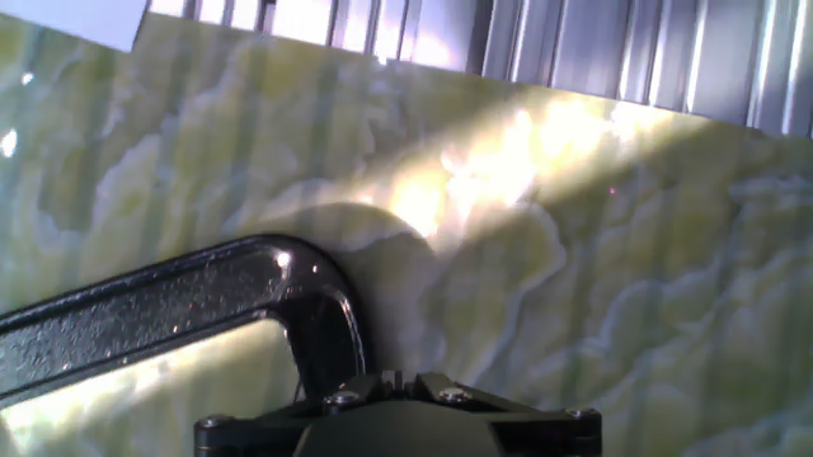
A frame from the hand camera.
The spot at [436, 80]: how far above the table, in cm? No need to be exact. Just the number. 0
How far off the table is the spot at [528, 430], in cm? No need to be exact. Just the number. 20
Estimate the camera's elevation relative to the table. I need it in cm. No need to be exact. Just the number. 31
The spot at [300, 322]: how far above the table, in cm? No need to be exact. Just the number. 2
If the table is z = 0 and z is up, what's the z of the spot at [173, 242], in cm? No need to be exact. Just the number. 0
